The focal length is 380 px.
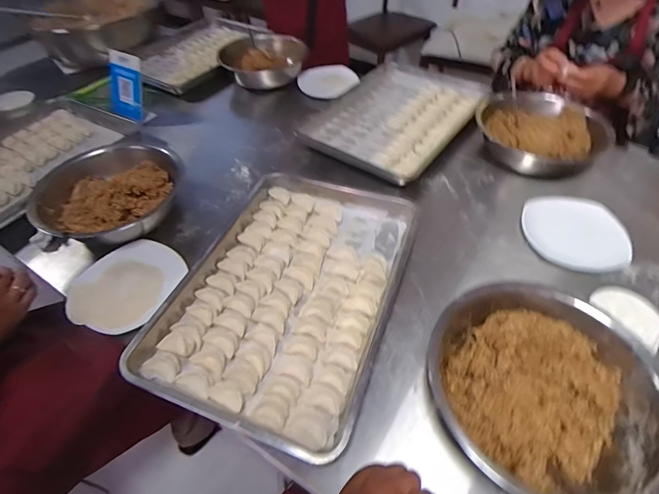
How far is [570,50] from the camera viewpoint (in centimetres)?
99.9

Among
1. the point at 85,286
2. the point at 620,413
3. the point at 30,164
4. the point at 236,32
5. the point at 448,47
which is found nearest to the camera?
the point at 620,413

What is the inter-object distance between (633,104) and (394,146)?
25.62 inches

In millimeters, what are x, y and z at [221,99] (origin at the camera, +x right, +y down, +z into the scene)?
(-361, -495, 1258)

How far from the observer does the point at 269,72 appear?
1161mm

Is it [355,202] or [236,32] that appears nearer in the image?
[355,202]

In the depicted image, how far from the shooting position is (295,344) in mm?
589

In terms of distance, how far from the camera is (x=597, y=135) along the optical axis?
846mm

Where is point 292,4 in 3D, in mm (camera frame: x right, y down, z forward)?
(-141, -926, 1431)

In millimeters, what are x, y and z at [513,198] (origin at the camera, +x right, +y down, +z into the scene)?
(447, -118, 910)

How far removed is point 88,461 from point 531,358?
0.735m

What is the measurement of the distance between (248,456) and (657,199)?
125.5 cm

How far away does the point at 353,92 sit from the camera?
44.12 inches

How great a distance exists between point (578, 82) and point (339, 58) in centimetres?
85.6

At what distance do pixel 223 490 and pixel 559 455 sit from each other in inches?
38.87

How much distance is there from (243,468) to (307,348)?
30.00 inches

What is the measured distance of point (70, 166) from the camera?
2.611 feet

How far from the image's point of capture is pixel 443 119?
1026 mm

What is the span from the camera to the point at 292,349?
1.914 ft

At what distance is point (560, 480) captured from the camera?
17.02 inches

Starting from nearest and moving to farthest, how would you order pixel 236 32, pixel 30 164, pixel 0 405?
1. pixel 0 405
2. pixel 30 164
3. pixel 236 32

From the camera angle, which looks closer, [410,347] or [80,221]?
[410,347]

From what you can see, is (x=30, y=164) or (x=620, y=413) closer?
(x=620, y=413)
